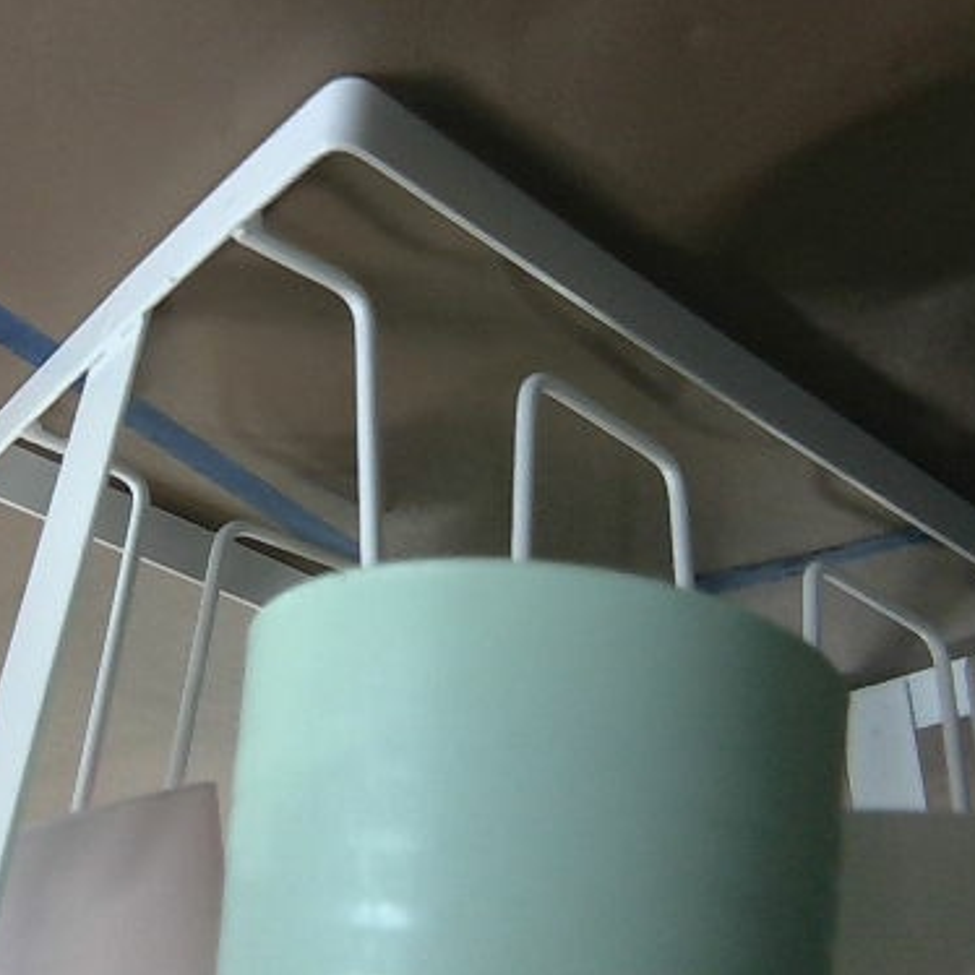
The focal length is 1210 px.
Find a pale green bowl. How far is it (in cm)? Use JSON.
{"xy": [538, 793], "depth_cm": 11.6}
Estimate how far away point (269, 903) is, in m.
0.12
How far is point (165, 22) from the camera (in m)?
0.17
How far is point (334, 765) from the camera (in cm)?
12.5
